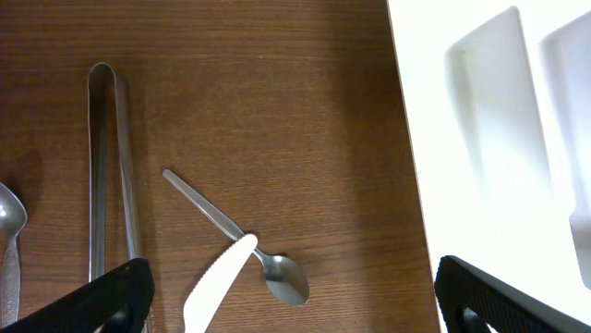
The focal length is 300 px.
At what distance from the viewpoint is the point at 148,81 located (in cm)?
23.2

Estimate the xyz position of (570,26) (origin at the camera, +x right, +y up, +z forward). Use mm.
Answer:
(220, 113, 239)

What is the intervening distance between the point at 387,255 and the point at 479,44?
0.582 ft

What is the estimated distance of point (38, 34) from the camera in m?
0.23

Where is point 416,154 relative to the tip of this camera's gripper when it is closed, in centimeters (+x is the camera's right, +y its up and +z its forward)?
(7.6, 4.2, 9.3)

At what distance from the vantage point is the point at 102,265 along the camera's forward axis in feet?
0.71

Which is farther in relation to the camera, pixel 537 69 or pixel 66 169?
pixel 537 69

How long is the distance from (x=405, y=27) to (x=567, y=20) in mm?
149

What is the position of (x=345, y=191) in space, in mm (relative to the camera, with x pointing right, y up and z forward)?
(38, -19, 234)

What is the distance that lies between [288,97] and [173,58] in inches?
3.77

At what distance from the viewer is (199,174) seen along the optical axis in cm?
22.8

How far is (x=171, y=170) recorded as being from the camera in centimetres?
22.6

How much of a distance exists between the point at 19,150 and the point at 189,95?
13.0cm

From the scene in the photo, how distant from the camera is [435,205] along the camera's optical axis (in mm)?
235

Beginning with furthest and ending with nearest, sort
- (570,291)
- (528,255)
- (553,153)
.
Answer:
1. (553,153)
2. (528,255)
3. (570,291)

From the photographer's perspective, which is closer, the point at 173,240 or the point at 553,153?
the point at 173,240

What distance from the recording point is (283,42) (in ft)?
0.80

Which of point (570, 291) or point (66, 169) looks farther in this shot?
point (66, 169)

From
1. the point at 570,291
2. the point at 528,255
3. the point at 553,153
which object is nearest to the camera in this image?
the point at 570,291

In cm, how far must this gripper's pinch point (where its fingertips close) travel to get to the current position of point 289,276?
12.6

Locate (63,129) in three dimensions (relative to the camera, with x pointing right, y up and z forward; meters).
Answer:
(-0.176, 0.028, 0.224)

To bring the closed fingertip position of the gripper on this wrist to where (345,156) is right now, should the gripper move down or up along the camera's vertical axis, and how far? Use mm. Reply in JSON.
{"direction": "up", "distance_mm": 42}

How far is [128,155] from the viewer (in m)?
0.23

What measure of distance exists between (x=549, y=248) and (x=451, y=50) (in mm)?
163

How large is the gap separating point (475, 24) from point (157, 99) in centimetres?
24.8

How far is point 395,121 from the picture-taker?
242 mm

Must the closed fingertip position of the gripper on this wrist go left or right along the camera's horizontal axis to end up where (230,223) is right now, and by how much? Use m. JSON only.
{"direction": "left", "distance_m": 0.049}
